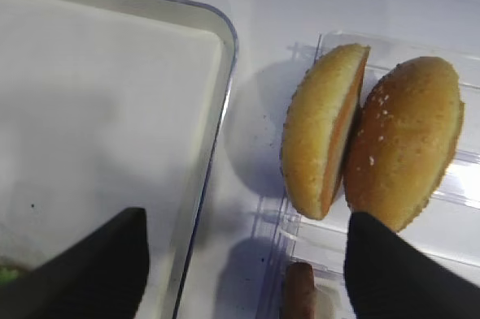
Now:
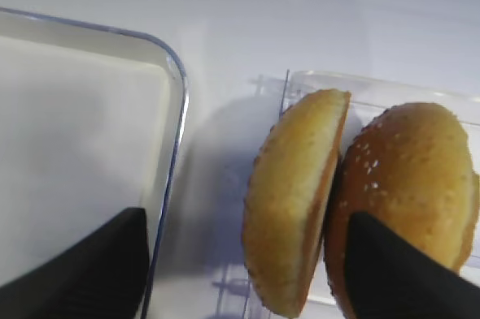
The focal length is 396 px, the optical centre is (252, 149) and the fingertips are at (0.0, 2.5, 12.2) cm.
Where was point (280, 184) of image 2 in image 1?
[313, 103]
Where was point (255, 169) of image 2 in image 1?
[293, 99]
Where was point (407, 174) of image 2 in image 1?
[409, 101]
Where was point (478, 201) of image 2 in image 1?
[461, 121]
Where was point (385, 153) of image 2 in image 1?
[394, 89]
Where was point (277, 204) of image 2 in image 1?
[310, 118]
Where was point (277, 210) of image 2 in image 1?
[311, 122]
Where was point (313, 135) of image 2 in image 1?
[340, 70]
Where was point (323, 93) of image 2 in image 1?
[349, 45]
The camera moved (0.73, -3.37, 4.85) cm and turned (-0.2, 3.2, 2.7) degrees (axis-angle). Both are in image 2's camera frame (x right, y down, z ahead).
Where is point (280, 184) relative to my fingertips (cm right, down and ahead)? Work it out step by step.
In image 1: (313, 103)
Lens distortion: small
Corrected for the turn = (313, 103) rotated by (0.2, -3.2, -2.7) degrees = (288, 100)
Shift in y = 100 - 184 = -84 px
Pixels from centre = 100 - 149 = -49 px
Depth = (focal length * move down - pixels from centre * move ahead) / shift = (396 * (-3.37) - (-49) * 4.85) / (-84) = (-1334.52 - (-237.65)) / (-84) = -1096.87 / (-84) = 13.1 cm
Right of the camera = (x - centre x) * depth / focal length = (280 - 252) * 13.1 / 396 = 0.9 cm
Down from the camera = (y - centre y) * depth / focal length = (184 - 149) * 13.1 / 396 = 1.2 cm
Offset = (right, down, depth) - fingertips = (0.9, 1.2, 13.1) - (0.0, 2.5, 12.2) = (0.9, -1.3, 0.9) cm
Between the fingers? maybe
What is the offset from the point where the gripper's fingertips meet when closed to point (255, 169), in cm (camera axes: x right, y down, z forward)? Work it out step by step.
In image 1: (293, 99)
Lens distortion: small
Corrected for the turn = (293, 99) rotated by (0.2, -3.2, -2.7) degrees = (268, 96)
Shift in y = 96 - 169 = -73 px
Pixels from centre = 96 - 149 = -53 px
Depth = (focal length * move down - pixels from centre * move ahead) / shift = (396 * (-3.37) - (-53) * 4.85) / (-73) = (-1334.52 - (-257.05)) / (-73) = -1077.47 / (-73) = 14.8 cm
Right of the camera = (x - centre x) * depth / focal length = (255 - 252) * 14.8 / 396 = 0.1 cm
Down from the camera = (y - centre y) * depth / focal length = (169 - 149) * 14.8 / 396 = 0.7 cm
Offset = (right, down, depth) - fingertips = (0.1, 0.7, 14.8) - (0.0, 2.5, 12.2) = (0.1, -1.8, 2.6) cm
Between the fingers? no
